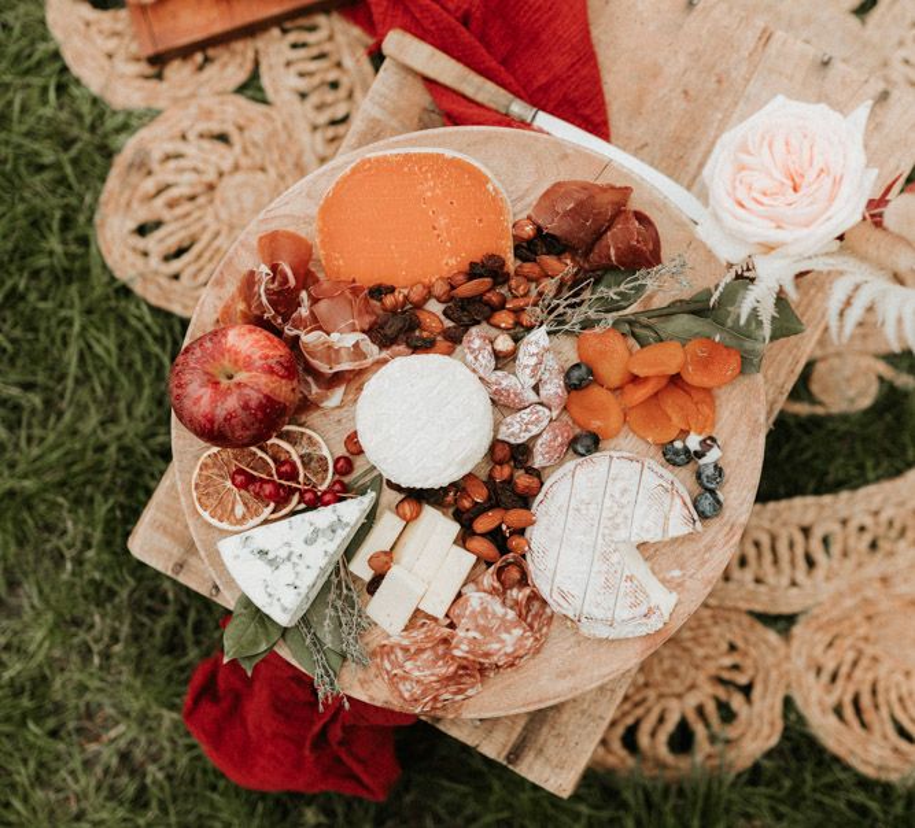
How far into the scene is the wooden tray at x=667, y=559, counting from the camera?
The depth is 78cm.
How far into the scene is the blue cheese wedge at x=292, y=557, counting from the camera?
The depth is 76cm.
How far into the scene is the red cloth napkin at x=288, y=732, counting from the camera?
The depth is 88cm.
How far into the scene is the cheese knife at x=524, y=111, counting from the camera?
The depth is 85cm.
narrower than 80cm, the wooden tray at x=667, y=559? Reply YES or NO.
YES
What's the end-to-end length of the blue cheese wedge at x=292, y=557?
10cm end to end.
